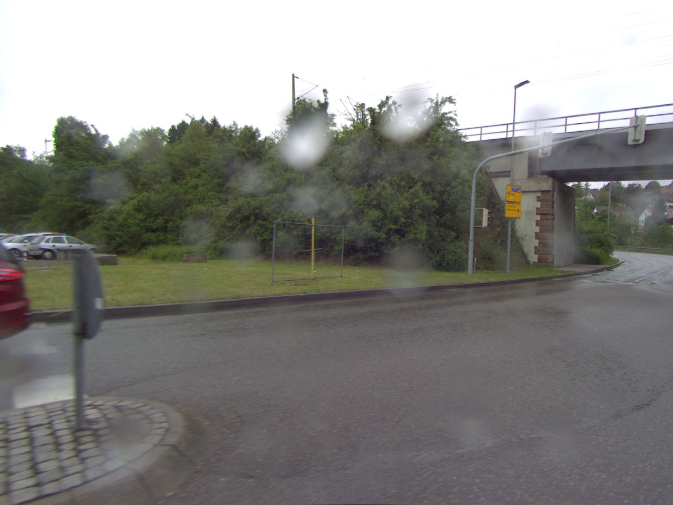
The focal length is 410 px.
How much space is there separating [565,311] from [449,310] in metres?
3.13

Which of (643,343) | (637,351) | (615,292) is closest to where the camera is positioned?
(637,351)

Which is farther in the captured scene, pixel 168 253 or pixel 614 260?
pixel 614 260

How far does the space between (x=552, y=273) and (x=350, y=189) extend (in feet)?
40.4

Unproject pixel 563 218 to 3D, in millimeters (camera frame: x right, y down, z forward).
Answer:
(17859, -2593, 31672)

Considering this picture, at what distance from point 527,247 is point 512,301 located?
62.1 feet

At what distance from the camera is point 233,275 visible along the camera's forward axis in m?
15.3

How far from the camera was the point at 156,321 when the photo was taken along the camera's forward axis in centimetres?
824

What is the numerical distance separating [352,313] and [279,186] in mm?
16568

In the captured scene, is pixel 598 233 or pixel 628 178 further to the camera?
pixel 598 233

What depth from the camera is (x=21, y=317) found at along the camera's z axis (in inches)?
203

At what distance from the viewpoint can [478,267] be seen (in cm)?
2383

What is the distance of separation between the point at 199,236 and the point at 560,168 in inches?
975

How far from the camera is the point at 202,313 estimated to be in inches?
357

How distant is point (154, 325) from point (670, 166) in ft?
106

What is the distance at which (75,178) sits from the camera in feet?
111

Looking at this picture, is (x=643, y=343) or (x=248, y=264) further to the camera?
(x=248, y=264)

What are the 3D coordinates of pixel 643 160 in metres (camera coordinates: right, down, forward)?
(19.47, -5.57, 25.22)

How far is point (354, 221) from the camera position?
21.6m

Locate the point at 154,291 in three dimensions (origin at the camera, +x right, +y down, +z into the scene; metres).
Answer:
(-4.51, 0.92, 10.59)

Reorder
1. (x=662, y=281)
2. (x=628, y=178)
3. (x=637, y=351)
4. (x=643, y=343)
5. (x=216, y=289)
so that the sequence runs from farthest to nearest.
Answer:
1. (x=628, y=178)
2. (x=662, y=281)
3. (x=216, y=289)
4. (x=643, y=343)
5. (x=637, y=351)

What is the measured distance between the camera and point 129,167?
1391 inches

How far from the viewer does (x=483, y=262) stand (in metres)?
24.4
